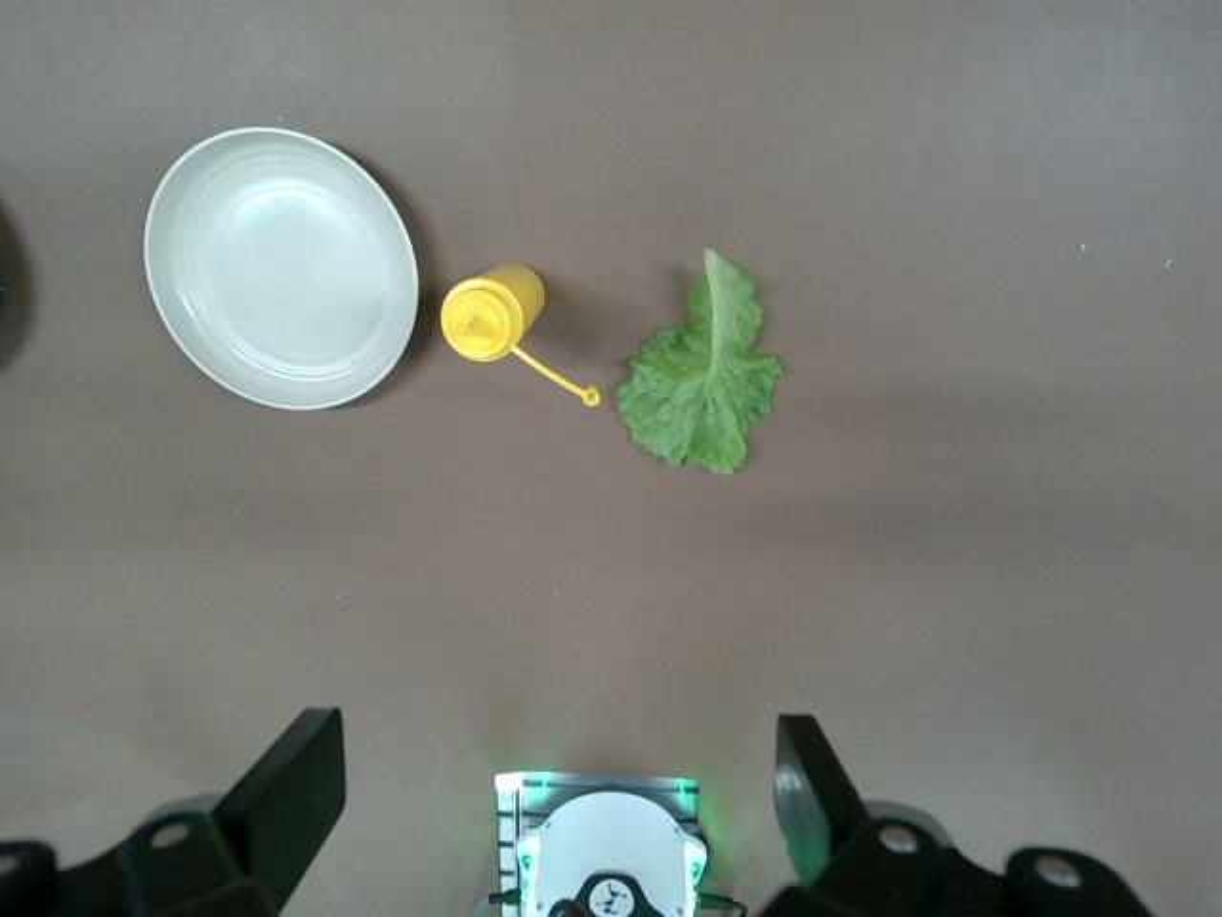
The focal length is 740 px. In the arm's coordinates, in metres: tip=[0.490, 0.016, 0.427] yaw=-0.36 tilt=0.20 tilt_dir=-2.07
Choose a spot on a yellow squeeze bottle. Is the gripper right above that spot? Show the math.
Yellow squeeze bottle: pixel (493, 306)
Going straight down, the gripper lands at: (611, 365)
Error right in the picture ≈ -0.061 m
Error up in the picture ≈ 0.063 m
Picture right, in the arm's axes = (cos(yaw), sin(yaw)) = (cos(-0.36), sin(-0.36)) = (0.936, -0.352)
Picture up, in the arm's axes = (-sin(yaw), cos(yaw)) = (0.352, 0.936)
Move = error right * picture right + error up * picture up = -0.061 * (0.936, -0.352) + 0.063 * (0.352, 0.936) = (-0.035, 0.080) m
Goal = tip + move = (0.490, 0.016) + (-0.035, 0.080) = (0.455, 0.096) m
Length of the move = sqrt((-0.035)^2 + 0.080^2) = 0.087 m
Lined up (within 0.02 m)? 0.087 >= 0.02, so no
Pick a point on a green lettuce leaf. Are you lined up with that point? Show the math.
Green lettuce leaf: pixel (697, 392)
Going straight down, the gripper lands at: (611, 365)
Error right in the picture ≈ 0.065 m
Error up in the picture ≈ -0.017 m
Picture right, in the arm's axes = (cos(yaw), sin(yaw)) = (cos(-0.36), sin(-0.36)) = (0.936, -0.352)
Picture up, in the arm's axes = (-sin(yaw), cos(yaw)) = (0.352, 0.936)
Move = error right * picture right + error up * picture up = 0.065 * (0.936, -0.352) + (-0.017) * (0.352, 0.936) = (0.055, -0.039) m
Goal = tip + move = (0.490, 0.016) + (0.055, -0.039) = (0.545, -0.023) m
Length of the move = sqrt(0.055^2 + (-0.039)^2) = 0.067 m
Lined up (within 0.02 m)? 0.067 >= 0.02, so no
